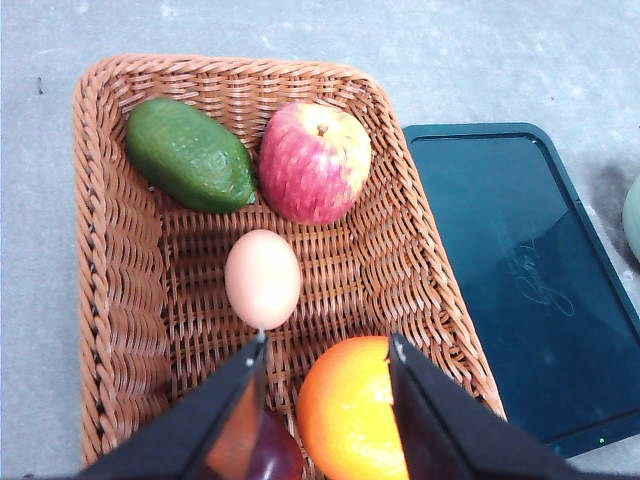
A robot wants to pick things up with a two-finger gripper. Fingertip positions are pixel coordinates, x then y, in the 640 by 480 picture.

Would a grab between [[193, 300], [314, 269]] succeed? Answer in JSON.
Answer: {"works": true}

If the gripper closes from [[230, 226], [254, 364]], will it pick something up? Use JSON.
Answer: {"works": true}

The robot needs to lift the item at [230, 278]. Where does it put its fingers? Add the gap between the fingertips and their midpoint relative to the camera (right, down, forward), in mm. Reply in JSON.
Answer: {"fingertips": [[205, 299], [308, 279]], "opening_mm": 64, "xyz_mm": [-45, 31, 278]}

